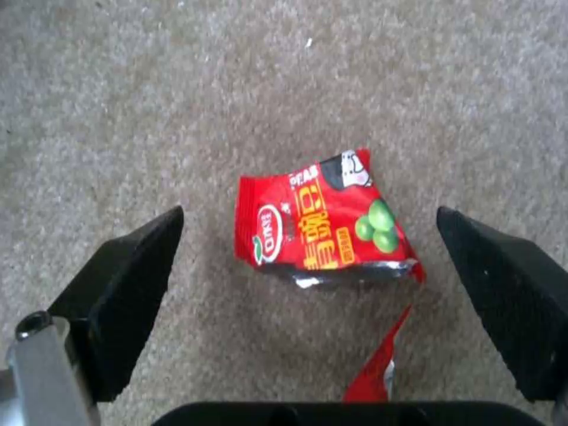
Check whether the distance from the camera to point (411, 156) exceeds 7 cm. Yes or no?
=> Yes.
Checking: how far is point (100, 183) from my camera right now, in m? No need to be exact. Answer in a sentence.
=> From the lens, point (100, 183) is about 0.15 m away.
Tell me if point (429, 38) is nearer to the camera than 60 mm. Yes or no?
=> No.
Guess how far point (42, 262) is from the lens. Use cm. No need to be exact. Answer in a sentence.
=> Point (42, 262) is at a depth of 14 cm.
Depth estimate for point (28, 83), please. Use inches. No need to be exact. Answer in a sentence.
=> The camera sees point (28, 83) at a depth of 6 in.
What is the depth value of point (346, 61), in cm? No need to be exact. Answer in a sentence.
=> From the viewpoint of this photo, point (346, 61) is 15 cm away.
